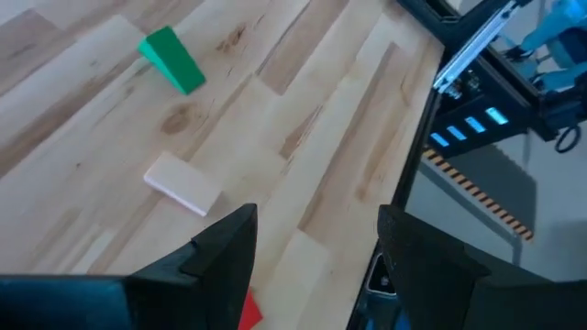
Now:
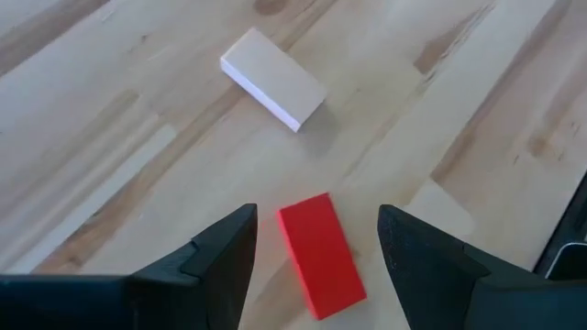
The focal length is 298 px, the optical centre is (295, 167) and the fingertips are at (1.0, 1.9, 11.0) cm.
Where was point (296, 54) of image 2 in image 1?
[195, 161]
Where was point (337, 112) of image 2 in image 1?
[230, 196]
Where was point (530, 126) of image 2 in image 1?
[355, 183]
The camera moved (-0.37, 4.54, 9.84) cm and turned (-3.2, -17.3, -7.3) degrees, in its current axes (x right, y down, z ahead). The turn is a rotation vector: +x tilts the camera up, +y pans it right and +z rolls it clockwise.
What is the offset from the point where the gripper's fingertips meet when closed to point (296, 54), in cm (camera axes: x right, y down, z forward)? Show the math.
In image 1: (195, 161)
Lens distortion: small
Without the rotation = (195, 161) rotated by (3.2, 17.3, 7.3) degrees = (291, 138)
Disparity in y = 138 − 54 = 84 px
Pixels from centre = 138 − 167 = -29 px
Depth = (focal length × move down − pixels from centre × move ahead) / disparity = (298 × 4.54 − (-29) × 9.84) / 84 = (1352.92 − (-285.36)) / 84 = 1638.28 / 84 = 19.5 cm
Right of the camera = (x − centre x) × depth / focal length = (296 − 295) × 19.5 / 298 = 0.1 cm
Down from the camera = (y − centre y) × depth / focal length = (54 − 167) × 19.5 / 298 = -7.4 cm
Offset = (right, down, depth) − fingertips = (0.1, -7.4, 19.5) − (1.0, 1.9, 11.0) = (-0.9, -9.3, 8.5) cm
Is that point where the fingertips would close? no
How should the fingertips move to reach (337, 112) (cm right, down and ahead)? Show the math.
In image 1: (230, 196)
Lens distortion: small
Without the rotation = (230, 196) rotated by (3.2, 17.3, 7.3) degrees = (319, 176)
Disparity in y = 176 − 112 = 64 px
Pixels from centre = 176 − 167 = 9 px
Depth = (focal length × move down − pixels from centre × move ahead) / disparity = (298 × 4.54 − 9 × 9.84) / 64 = (1352.92 − 88.56) / 64 = 1264.36 / 64 = 19.8 cm
Right of the camera = (x − centre x) × depth / focal length = (337 − 295) × 19.8 / 298 = 2.8 cm
Down from the camera = (y − centre y) × depth / focal length = (112 − 167) × 19.8 / 298 = -3.7 cm
Offset = (right, down, depth) − fingertips = (2.8, -3.7, 19.8) − (1.0, 1.9, 11.0) = (1.8, -5.6, 8.8) cm
Is that point where the fingertips would close? no
